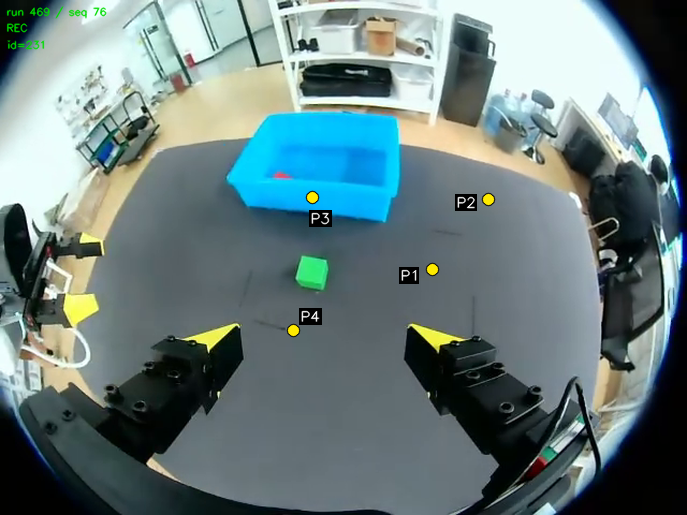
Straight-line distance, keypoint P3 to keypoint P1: 181 mm.
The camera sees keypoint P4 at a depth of 259 mm.
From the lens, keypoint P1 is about 275 mm away.
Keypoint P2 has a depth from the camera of 314 mm.
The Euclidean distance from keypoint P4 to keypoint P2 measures 369 mm.
